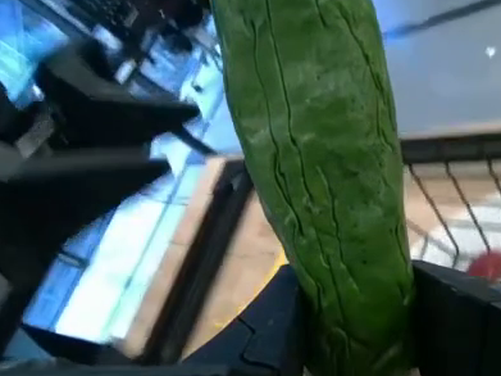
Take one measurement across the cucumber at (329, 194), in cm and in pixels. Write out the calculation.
Actual size: about 2.8 cm
Edges: (264, 207), (401, 181)
Apparent size = sqrt((401 - 264)^2 + (207 - 181)^2) = 139 px
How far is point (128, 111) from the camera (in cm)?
20.3
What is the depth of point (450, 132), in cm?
40.9
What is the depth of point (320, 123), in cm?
7.7
